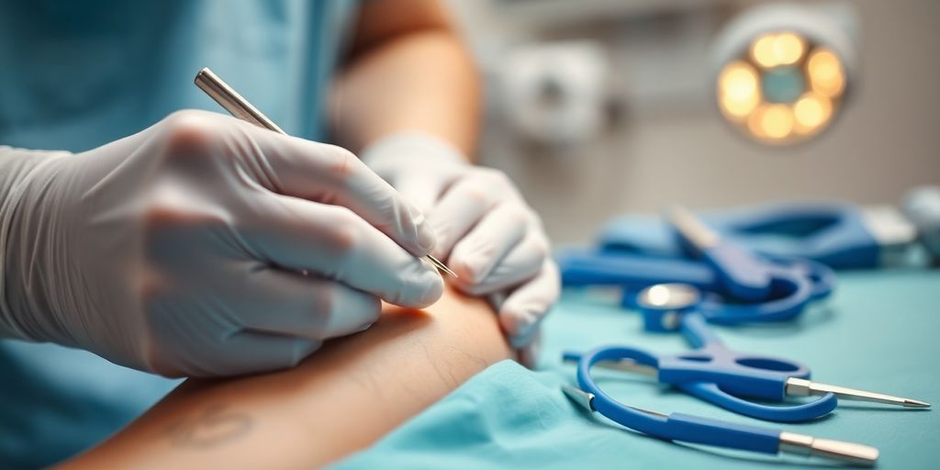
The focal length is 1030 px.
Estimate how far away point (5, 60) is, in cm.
55.7
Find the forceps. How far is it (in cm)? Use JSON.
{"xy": [261, 121], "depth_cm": 40.1}
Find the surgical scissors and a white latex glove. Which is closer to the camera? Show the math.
Surgical scissors: pixel (725, 365), depth ~ 42.8 cm
White latex glove: pixel (476, 230), depth ~ 48.8 cm
Depths: 42.8 < 48.8
Answer: surgical scissors
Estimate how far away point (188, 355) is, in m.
0.379
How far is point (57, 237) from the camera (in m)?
0.396
